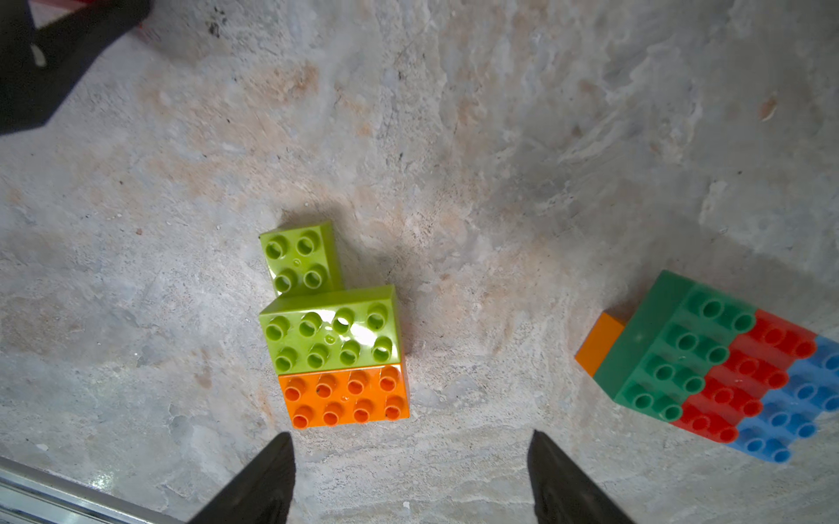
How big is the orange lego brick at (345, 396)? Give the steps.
True span ≈ 6.3 cm
Endpoints: (285, 403), (408, 390)
Span in the image = √((408 − 285)² + (403 − 390)²) = 124 px
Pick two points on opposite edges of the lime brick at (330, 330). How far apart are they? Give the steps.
True span ≈ 6.4 cm
Endpoints: (265, 337), (398, 324)
Span in the image = √((398 − 265)² + (337 − 324)²) = 134 px
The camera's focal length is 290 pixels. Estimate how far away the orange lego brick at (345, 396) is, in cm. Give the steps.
Depth = focal length × true span ÷ span in the image = 290 × 6.3 ÷ 124 = 14.7 cm
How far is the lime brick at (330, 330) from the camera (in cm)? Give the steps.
Depth = focal length × true span ÷ span in the image = 290 × 6.4 ÷ 134 = 13.9 cm
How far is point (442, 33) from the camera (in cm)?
13.9
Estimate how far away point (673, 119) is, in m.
0.15
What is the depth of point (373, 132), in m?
0.15
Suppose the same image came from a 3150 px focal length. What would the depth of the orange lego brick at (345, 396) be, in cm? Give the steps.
Depth = focal length × true span ÷ span in the image = 3150 × 6.3 ÷ 124 = 160.0 cm
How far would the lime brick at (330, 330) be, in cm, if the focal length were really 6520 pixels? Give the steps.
Depth = focal length × true span ÷ span in the image = 6520 × 6.4 ÷ 134 = 311.4 cm
